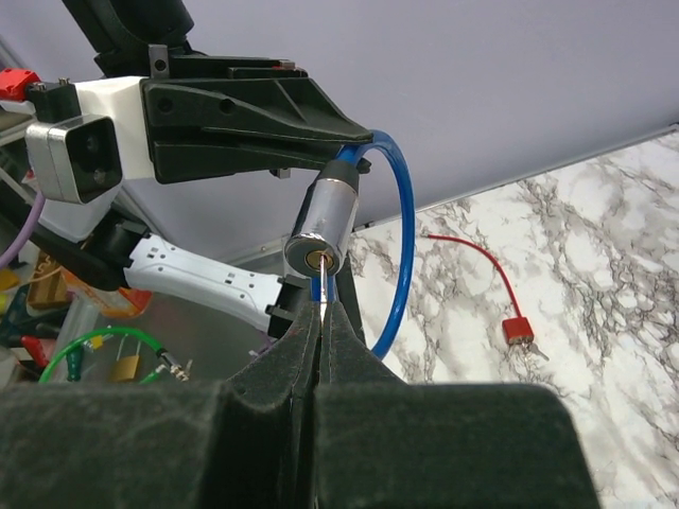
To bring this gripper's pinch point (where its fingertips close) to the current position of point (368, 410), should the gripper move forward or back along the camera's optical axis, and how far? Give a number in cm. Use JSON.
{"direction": "back", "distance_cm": 11.6}

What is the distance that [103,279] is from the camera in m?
0.516

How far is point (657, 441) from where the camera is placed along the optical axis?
0.441 meters

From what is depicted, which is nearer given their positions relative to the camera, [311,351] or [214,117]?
[311,351]

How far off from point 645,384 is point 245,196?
0.663 m

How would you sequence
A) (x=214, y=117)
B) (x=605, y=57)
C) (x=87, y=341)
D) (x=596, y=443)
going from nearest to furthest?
(x=214, y=117), (x=596, y=443), (x=605, y=57), (x=87, y=341)

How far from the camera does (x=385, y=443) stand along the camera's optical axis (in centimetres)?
3.1

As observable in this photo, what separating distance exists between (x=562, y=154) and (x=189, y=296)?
28.48 inches

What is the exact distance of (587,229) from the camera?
648 mm

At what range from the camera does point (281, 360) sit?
0.092 metres

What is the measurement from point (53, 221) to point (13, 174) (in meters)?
2.180

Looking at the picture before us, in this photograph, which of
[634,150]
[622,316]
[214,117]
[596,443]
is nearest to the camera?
[214,117]

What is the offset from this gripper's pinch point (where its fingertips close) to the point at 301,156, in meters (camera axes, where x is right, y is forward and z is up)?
(-0.017, 0.086, 0.076)

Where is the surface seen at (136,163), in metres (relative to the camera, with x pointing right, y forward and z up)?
(-0.125, 0.250, 0.056)

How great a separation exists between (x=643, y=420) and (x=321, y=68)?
2.020 feet

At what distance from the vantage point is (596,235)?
634 mm

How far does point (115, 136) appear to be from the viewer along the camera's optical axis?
23.8 cm

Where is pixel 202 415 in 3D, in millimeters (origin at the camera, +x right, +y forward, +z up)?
(-11, 33, -13)

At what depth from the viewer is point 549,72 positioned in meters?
0.683

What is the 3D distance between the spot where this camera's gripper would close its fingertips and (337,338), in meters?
0.045

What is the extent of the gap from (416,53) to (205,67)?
47.1cm

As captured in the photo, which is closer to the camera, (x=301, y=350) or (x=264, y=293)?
(x=301, y=350)

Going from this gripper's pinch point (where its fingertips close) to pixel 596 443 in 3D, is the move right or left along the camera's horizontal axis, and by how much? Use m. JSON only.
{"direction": "right", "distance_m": 0.287}

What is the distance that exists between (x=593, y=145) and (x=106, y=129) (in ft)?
2.794

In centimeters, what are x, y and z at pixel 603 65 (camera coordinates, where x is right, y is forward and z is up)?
(43.6, 68.9, 32.1)

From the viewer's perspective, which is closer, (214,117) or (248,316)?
(214,117)

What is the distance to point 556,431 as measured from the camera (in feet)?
0.103
